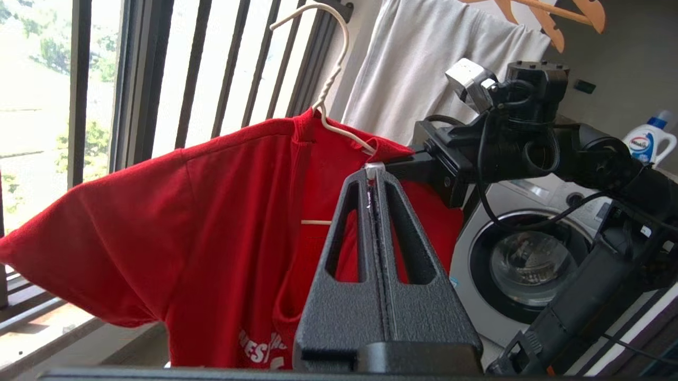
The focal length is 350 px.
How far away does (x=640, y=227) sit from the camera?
42.2cm

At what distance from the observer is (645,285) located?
436mm

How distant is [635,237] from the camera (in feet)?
1.393

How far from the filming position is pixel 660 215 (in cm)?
40.4

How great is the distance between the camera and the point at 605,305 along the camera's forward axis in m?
0.446

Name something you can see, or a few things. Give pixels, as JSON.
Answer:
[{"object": "detergent bottle", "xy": [648, 142]}]
